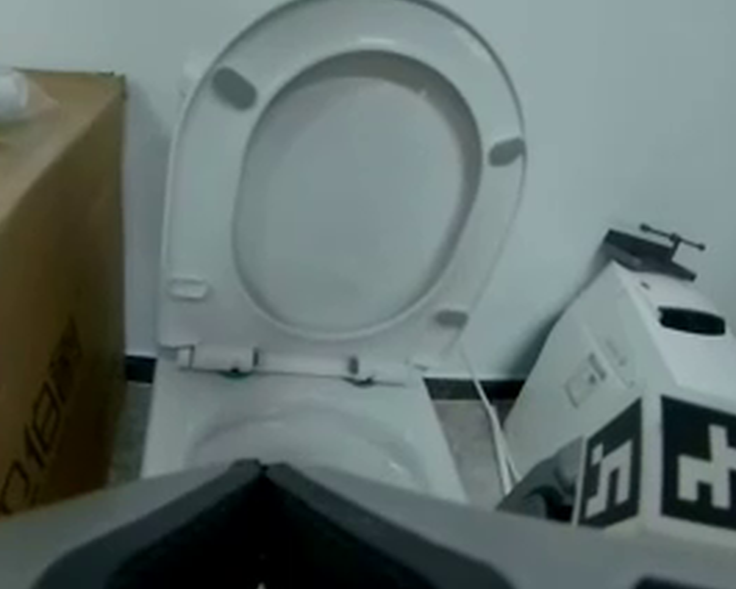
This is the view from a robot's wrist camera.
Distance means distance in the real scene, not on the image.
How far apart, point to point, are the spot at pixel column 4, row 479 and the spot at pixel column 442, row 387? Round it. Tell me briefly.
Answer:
I get 100 cm.
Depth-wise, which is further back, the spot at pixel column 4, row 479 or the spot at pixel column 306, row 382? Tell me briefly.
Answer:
It would be the spot at pixel column 306, row 382.
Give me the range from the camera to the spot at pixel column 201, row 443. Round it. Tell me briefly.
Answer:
44 cm from the camera.
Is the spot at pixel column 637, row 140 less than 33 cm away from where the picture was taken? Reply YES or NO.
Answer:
NO.
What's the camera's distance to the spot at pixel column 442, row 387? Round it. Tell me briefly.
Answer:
Maybe 112 cm.
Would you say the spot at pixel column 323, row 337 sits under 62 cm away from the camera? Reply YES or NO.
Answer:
YES.
